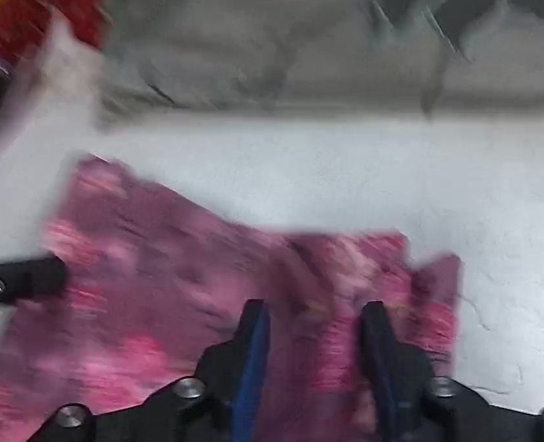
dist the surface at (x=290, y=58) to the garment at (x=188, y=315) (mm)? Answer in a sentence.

The estimated distance from the garment at (x=188, y=315) to the surface at (x=290, y=58) is 185 millimeters.

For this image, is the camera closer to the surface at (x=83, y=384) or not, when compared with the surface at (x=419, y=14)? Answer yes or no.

Yes

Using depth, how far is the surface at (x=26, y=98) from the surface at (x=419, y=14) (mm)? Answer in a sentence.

In the real scene, the surface at (x=26, y=98) and the surface at (x=419, y=14) are separated by 624 millimeters, point to point.

